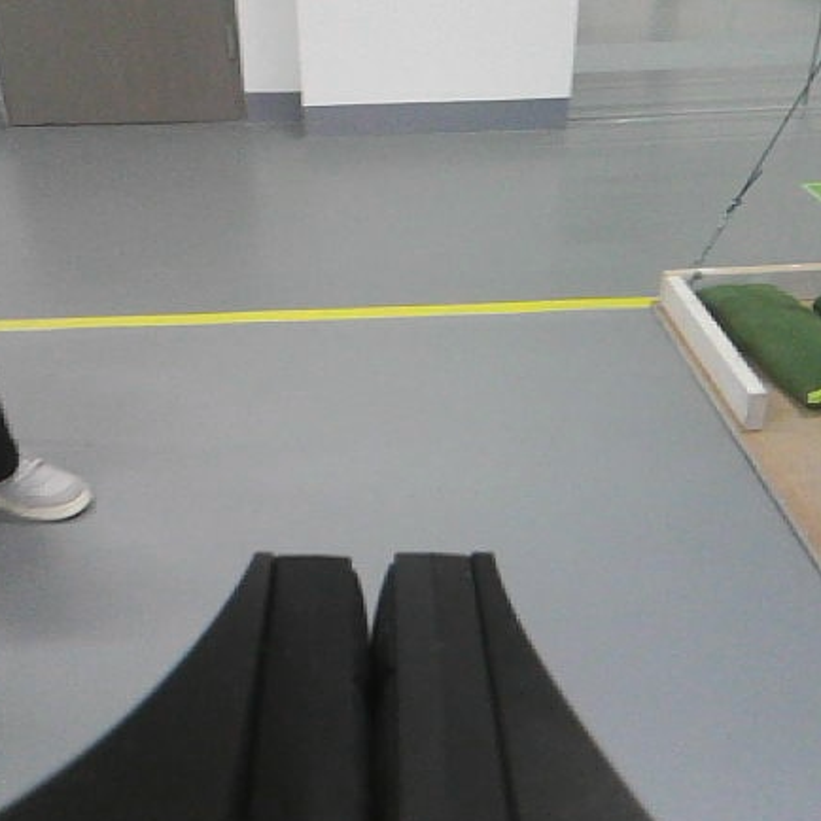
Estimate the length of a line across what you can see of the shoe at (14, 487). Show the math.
Actual span ≈ 8.8 cm
Edge pixels: (10, 514), (19, 462)
Apparent span = √((19 - 10)² + (514 - 462)²) = 53 px
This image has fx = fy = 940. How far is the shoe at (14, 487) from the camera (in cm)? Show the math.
Distance from the camera = focal length × actual span / apparent span = 940 × 8.8 / 53 = 156.1 cm
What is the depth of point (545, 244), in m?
2.505
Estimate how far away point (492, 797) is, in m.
0.089
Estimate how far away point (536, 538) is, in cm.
148.8
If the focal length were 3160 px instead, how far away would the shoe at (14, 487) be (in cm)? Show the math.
Distance from the camera = focal length × actual span / apparent span = 3160 × 8.8 / 53 = 524.7 cm
